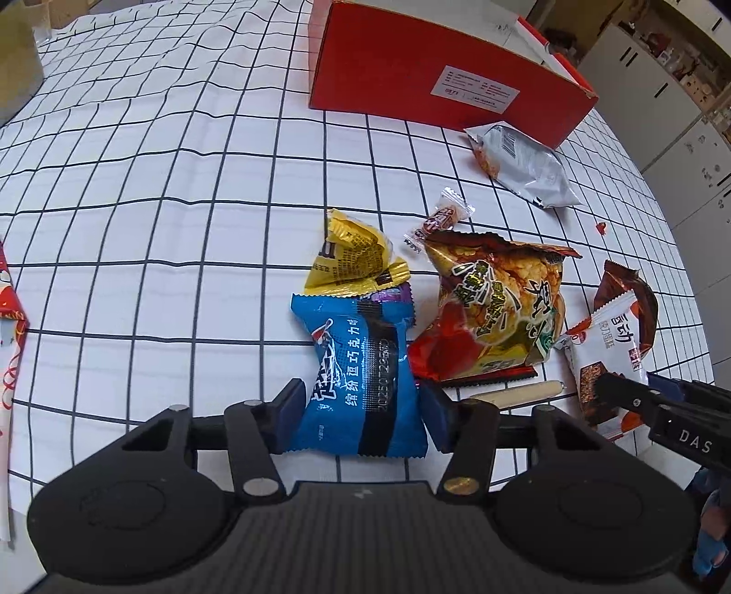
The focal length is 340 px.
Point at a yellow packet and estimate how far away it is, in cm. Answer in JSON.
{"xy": [352, 256], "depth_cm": 17.8}
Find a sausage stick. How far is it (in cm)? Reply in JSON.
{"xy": [516, 393], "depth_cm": 19.7}
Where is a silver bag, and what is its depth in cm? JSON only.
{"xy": [526, 165], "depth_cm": 27.4}
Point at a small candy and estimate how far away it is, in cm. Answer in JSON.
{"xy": [441, 220], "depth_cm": 22.6}
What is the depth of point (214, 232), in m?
0.197
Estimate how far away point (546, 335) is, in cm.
18.7
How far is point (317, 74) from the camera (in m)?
0.228
